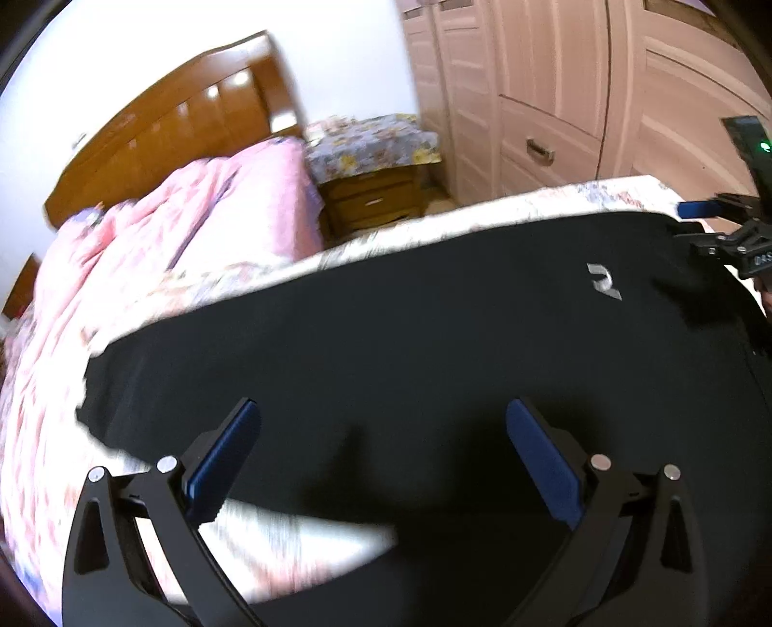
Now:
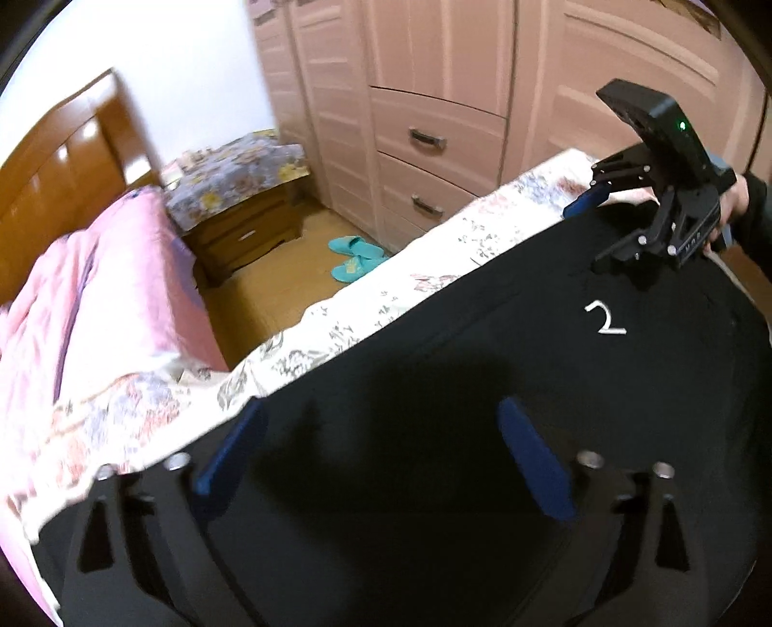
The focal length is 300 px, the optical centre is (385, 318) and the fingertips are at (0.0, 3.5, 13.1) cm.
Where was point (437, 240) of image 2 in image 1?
[499, 207]
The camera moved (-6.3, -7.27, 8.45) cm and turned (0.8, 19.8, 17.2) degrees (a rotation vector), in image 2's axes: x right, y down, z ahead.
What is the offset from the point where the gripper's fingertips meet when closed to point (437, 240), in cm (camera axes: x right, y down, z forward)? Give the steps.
Same point in image 1: (499, 207)
Lens distortion: too large to triangulate
Depth: about 22.8 cm
Right of the camera: about 4.1 cm
Down from the camera: about -6.1 cm
Offset = (right, down, depth) - fingertips = (4.1, -6.1, 22.8) - (0.0, 3.5, 13.1) = (4.1, -9.6, 9.7) cm
If I closed now, would that point be between the fingertips? no
